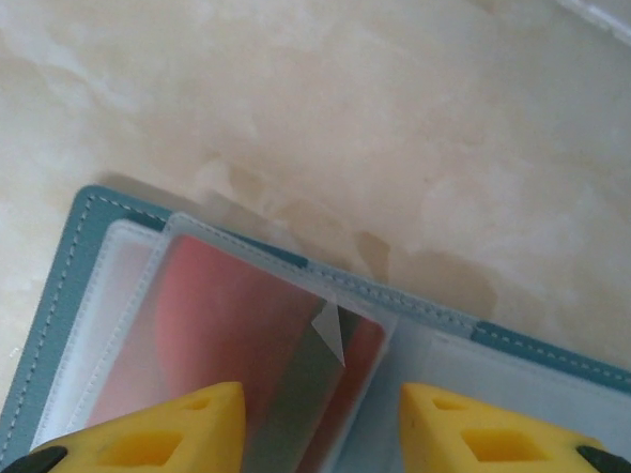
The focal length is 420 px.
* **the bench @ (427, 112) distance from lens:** 0.107 metres.
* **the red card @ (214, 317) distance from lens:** 0.100 metres.
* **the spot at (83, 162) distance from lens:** 0.108 metres.
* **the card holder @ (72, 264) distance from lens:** 0.106 metres.
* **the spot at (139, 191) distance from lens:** 0.107 metres.
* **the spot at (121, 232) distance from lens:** 0.106 metres.
